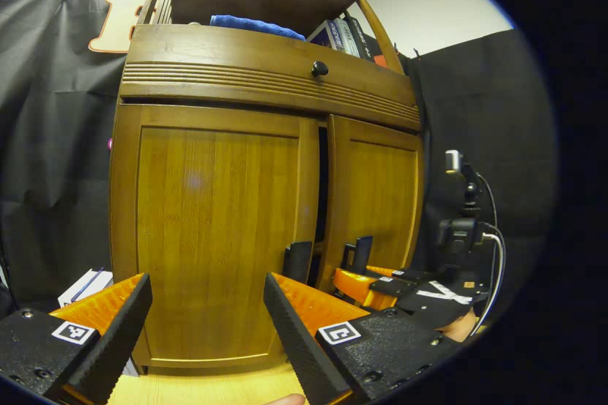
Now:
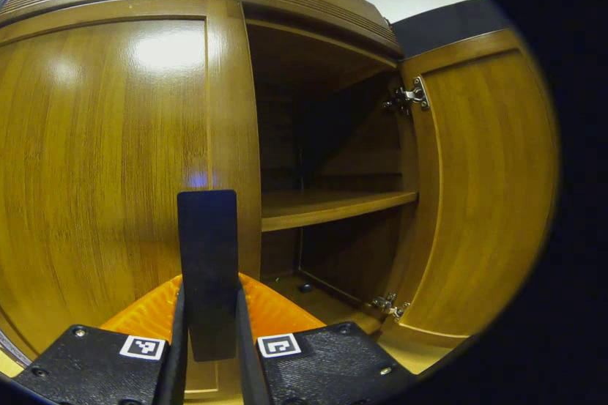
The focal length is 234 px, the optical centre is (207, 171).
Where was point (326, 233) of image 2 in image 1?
hidden
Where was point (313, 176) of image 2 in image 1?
hidden
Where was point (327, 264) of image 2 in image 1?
hidden
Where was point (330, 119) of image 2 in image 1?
hidden
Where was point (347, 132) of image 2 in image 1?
hidden
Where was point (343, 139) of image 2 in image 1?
hidden
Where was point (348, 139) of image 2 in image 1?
hidden
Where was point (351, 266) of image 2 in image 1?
hidden
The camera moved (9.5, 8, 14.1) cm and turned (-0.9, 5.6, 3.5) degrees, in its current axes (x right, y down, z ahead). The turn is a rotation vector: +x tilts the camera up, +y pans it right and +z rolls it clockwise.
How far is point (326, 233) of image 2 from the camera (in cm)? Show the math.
In image 1: hidden, so can't triangulate
Depth ≈ 45.0 cm
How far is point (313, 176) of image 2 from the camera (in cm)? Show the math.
In image 1: hidden, so can't triangulate
Depth ≈ 50.5 cm
